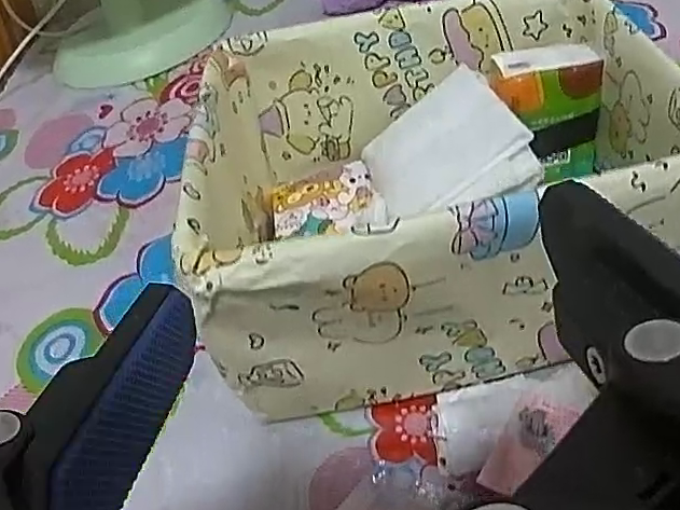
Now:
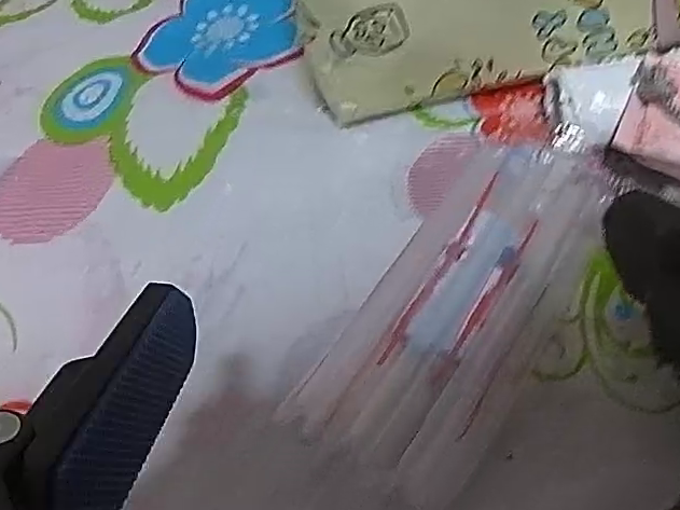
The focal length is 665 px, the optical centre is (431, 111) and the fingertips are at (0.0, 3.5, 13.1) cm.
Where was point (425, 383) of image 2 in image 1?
out of view
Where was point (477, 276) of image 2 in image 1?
out of view
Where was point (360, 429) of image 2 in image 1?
out of view
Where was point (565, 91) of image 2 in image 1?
[442, 428]
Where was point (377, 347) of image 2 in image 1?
out of view
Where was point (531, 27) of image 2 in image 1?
[419, 365]
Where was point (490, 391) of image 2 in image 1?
out of view
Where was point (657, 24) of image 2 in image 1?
[545, 351]
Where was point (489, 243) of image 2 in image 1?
out of view
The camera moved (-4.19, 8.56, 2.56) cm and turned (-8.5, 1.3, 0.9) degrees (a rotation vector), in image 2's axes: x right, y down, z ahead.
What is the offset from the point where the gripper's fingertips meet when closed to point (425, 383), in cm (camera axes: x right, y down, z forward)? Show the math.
Same point in image 1: out of view, so can't triangulate
Depth by eye ≈ 13.6 cm
Right of the camera ≈ -0.1 cm
Down from the camera ≈ 5.9 cm
From the fingertips = (right, down, depth) − fingertips = (-0.1, 5.9, 13.6) − (0.0, 3.5, 13.1) = (-0.1, 2.4, 0.5) cm
Would the fingertips close on that exact spot? no
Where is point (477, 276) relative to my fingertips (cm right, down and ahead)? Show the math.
Same point in image 1: out of view, so can't triangulate
Depth by eye ≈ 15.7 cm
Right of the camera = (x − centre x) × depth ÷ focal length = (477 − 431) × 15.7 ÷ 665 = 1.1 cm
Down from the camera = (y − centre y) × depth ÷ focal length = (276 − 111) × 15.7 ÷ 665 = 3.9 cm
From the fingertips = (right, down, depth) − fingertips = (1.1, 3.9, 15.7) − (0.0, 3.5, 13.1) = (1.1, 0.4, 2.6) cm
Would the fingertips close on that exact spot? no
